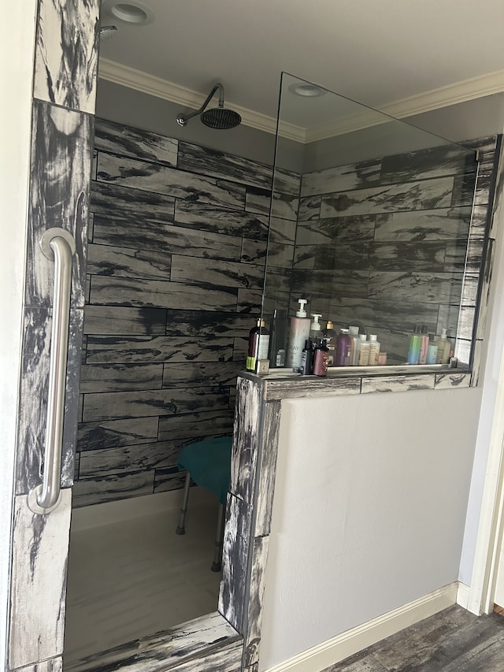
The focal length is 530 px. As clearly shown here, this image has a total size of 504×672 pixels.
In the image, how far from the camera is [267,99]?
2574 mm

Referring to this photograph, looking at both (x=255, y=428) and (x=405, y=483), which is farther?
(x=405, y=483)

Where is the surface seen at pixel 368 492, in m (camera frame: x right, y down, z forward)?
(0.43, 0.58, 1.94)

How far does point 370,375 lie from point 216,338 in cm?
126

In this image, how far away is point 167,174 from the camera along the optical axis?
105 inches

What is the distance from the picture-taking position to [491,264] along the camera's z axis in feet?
7.21

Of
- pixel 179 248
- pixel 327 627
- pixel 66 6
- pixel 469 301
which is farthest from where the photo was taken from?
pixel 179 248

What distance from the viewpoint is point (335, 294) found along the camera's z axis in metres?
1.85

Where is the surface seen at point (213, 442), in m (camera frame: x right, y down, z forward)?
(-0.19, 0.53, 2.62)

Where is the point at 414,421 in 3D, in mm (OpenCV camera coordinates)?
(635, 332, 2055)

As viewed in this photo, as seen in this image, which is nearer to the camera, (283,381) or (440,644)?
(283,381)

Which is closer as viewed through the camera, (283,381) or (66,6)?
(66,6)

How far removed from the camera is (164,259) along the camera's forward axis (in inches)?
107

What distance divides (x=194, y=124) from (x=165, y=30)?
0.76 m

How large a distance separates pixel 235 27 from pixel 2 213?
1.22 meters

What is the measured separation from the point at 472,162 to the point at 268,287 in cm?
118

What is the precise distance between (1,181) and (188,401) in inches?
76.7

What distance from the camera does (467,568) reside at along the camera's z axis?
2.33 meters

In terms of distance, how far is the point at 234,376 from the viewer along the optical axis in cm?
308

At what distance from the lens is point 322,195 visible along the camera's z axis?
181cm

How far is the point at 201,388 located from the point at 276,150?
1649mm

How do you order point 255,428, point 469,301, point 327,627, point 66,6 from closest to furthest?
1. point 66,6
2. point 255,428
3. point 327,627
4. point 469,301

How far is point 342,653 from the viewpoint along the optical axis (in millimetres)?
1938
